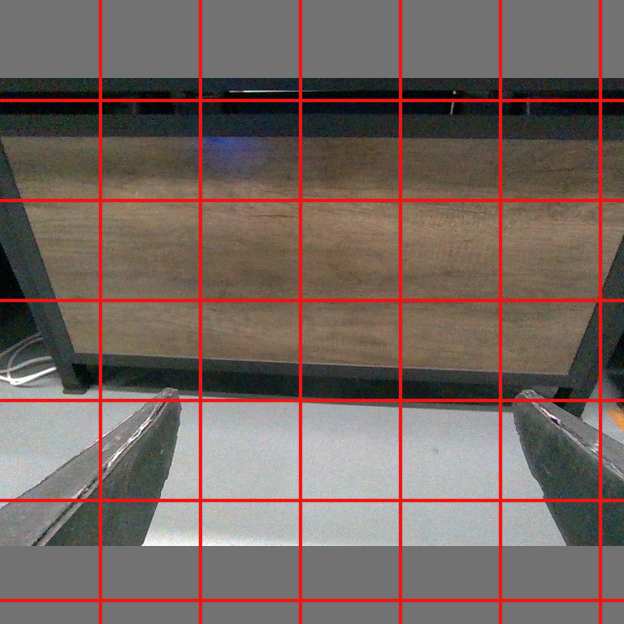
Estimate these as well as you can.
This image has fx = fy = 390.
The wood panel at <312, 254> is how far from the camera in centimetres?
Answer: 62.5 cm
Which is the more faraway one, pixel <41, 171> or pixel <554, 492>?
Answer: pixel <41, 171>
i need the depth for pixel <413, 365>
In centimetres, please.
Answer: 72.7 cm
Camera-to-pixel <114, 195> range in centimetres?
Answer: 59.2 cm
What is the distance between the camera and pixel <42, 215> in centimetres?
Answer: 61.9 cm
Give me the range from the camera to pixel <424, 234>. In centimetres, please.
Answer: 59.2 cm
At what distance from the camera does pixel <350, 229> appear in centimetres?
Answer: 59.7 cm
